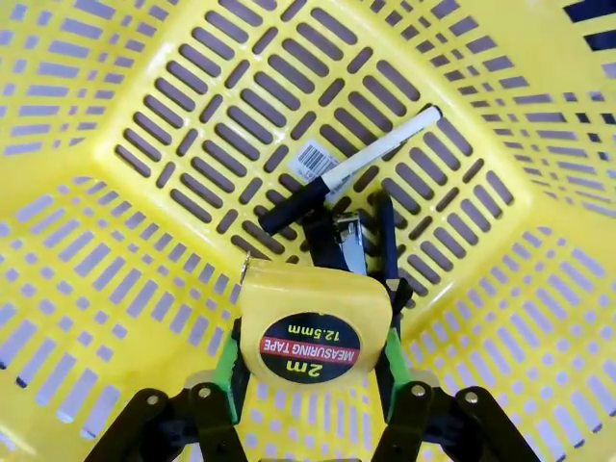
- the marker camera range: 8.3 inches
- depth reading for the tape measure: 4.6 inches
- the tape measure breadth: 2.0 inches
